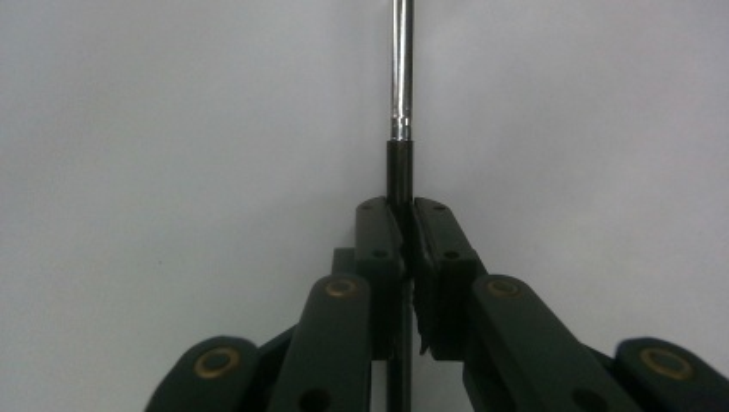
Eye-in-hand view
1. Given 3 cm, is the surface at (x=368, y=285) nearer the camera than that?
No.
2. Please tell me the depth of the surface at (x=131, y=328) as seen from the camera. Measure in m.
0.109 m.
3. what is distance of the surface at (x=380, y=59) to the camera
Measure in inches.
4.7 in.
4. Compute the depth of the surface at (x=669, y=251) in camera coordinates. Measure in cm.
12.9 cm.
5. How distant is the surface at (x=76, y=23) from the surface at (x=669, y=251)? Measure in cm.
20.5 cm.
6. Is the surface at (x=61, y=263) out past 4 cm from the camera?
Yes.
